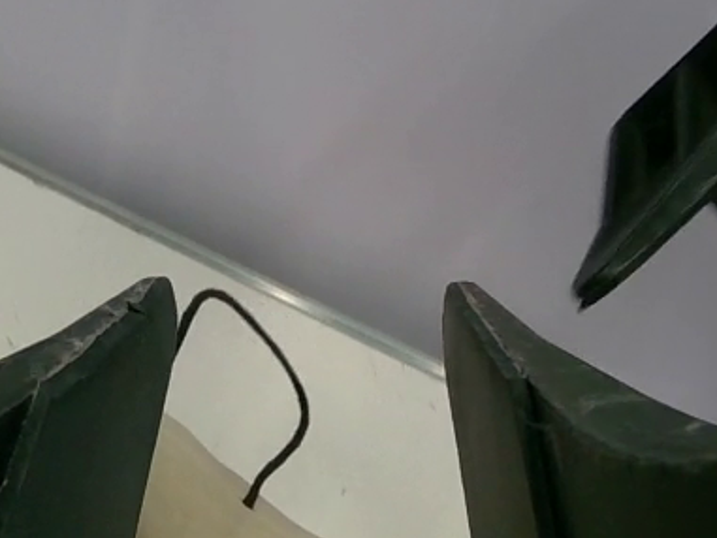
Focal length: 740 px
Q1. How far from the camera would you say pixel (341, 126) is?
A1. 621 mm

Q2. Is pixel (407, 339) or pixel (582, 491) the nearer one?
A2. pixel (582, 491)

Q3. How far is pixel (407, 339) located from pixel (174, 258)?
A3. 239 mm

Q4. Tell me how much more distant pixel (174, 258) is than pixel (644, 424).
A4. 602 mm

Q5. Depth of pixel (177, 375) from the viewer?
A5. 592 mm

Q6. What's the camera's distance to pixel (657, 237)?
A6. 152 mm

Q7. Measure how far pixel (644, 424) and pixel (341, 126) are from each other.
A7. 561 mm

